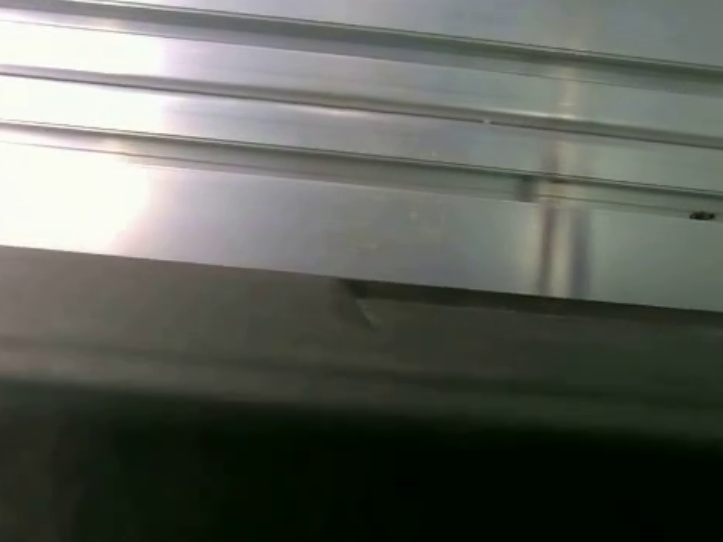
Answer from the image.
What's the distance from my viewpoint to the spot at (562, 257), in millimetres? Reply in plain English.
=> Relative to the camera, the spot at (562, 257) sits at a depth of 212 millimetres.
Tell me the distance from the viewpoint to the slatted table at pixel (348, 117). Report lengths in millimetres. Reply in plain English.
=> Seen from the camera, the slatted table at pixel (348, 117) lies at a depth of 194 millimetres.
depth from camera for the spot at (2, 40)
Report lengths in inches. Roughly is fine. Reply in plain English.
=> In this image, the depth of the spot at (2, 40) is roughly 7 inches.
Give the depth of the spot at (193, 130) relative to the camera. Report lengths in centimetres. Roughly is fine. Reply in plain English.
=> The depth of the spot at (193, 130) is 19 centimetres.
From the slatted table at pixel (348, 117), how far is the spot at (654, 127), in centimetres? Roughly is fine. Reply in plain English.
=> Going straight from the slatted table at pixel (348, 117) to the spot at (654, 127) covers 10 centimetres.
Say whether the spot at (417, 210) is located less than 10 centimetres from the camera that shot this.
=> No.
